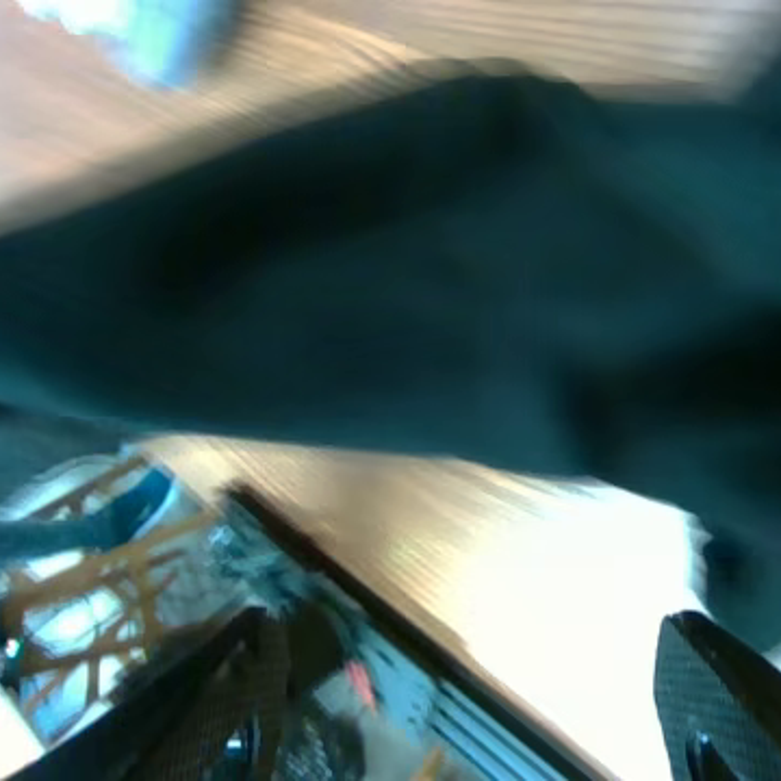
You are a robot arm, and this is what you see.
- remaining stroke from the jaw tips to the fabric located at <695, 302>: 18.7 cm.
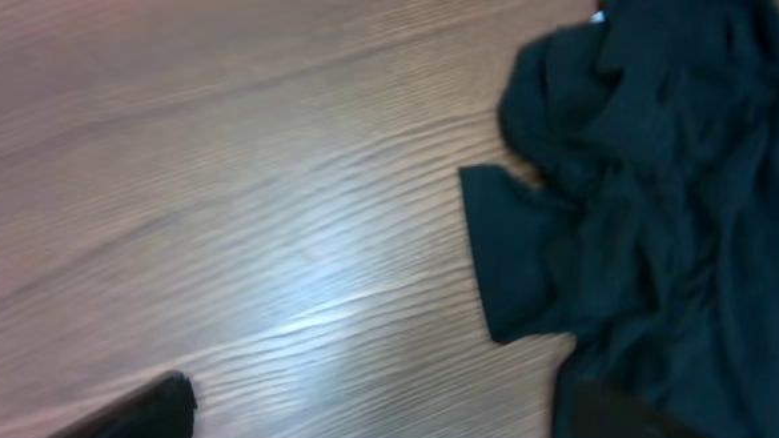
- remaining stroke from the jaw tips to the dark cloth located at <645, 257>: 23.9 cm.
